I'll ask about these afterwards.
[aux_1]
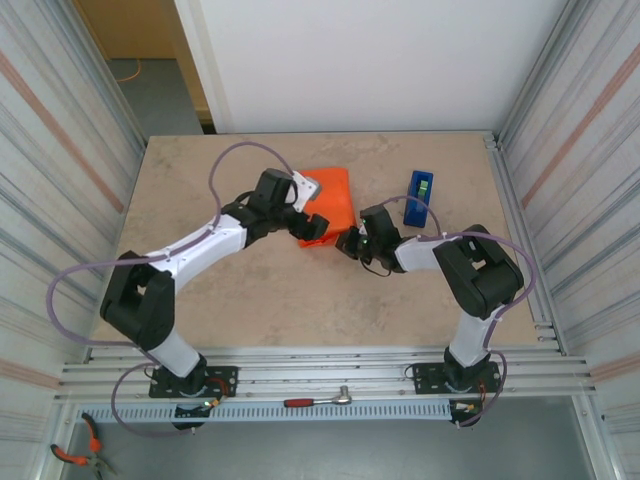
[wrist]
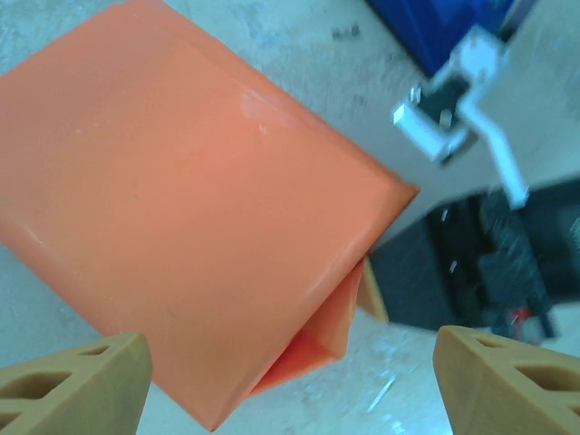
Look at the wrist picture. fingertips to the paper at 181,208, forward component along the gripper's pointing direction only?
~3.4 inches.
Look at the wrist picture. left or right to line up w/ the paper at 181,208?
Left.
